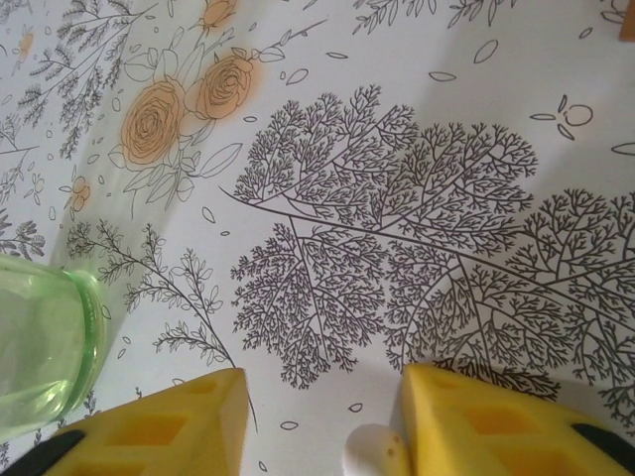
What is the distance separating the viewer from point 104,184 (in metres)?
0.175

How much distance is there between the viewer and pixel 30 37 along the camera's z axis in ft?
0.809

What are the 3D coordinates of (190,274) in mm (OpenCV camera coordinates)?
(-47, 13, 138)

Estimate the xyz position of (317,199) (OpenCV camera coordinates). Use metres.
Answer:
(-0.001, -0.012, 0.119)

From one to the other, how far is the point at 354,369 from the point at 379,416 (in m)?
0.013

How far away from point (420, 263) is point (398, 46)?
66 mm

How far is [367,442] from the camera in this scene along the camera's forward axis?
0.295ft

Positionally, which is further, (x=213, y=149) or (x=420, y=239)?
(x=213, y=149)

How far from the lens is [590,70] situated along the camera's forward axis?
0.090 m

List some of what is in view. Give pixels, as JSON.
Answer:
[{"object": "pale green glass", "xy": [40, 348]}]

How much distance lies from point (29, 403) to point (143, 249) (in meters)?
0.063

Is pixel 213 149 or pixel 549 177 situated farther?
pixel 213 149

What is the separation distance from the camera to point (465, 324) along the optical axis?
9.2 centimetres

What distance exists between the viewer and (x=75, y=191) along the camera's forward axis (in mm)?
186

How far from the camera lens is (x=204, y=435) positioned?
62 mm

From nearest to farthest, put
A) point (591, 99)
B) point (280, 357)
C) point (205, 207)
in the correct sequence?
point (591, 99), point (280, 357), point (205, 207)

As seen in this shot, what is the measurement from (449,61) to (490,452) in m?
0.096

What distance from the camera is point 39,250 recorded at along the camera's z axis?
19.1 centimetres
